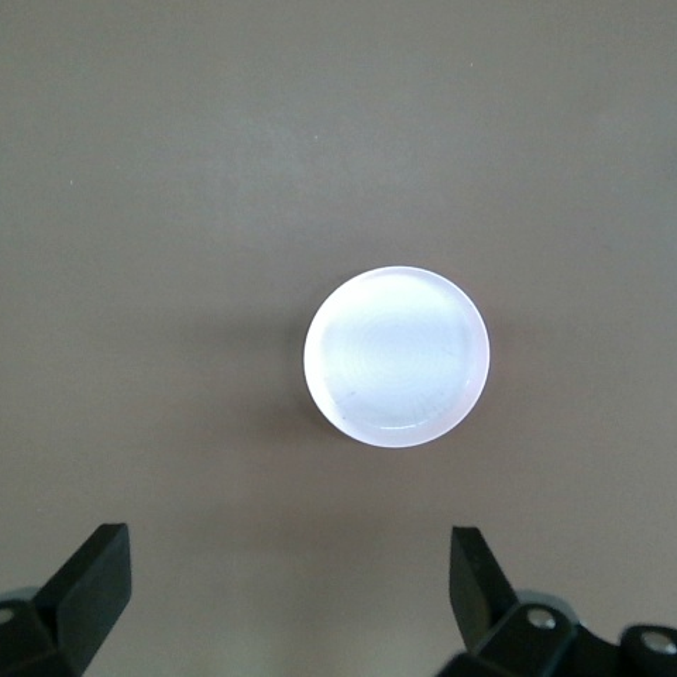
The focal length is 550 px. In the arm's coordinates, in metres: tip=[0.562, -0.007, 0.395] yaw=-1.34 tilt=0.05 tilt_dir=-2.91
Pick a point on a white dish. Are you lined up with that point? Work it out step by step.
White dish: pixel (395, 351)
Going straight down, the gripper lands at: (317, 337)
Error right in the image ~ 0.079 m
Error up in the image ~ -0.017 m
Image right, in the arm's axes = (cos(yaw), sin(yaw)) = (cos(-1.34), sin(-1.34)) = (0.229, -0.973)
Image up, in the arm's axes = (-sin(yaw), cos(yaw)) = (0.973, 0.229)
Move = error right * image right + error up * image up = 0.079 * (0.229, -0.973) + (-0.017) * (0.973, 0.229) = (0.002, -0.081) m
Goal = tip + move = (0.562, -0.007) + (0.002, -0.081) = (0.564, -0.088) m
Distance to move = sqrt(0.002**2 + (-0.081)**2) = 0.081 m
Lined up (within 0.02 m)? 0.081 >= 0.02, so no
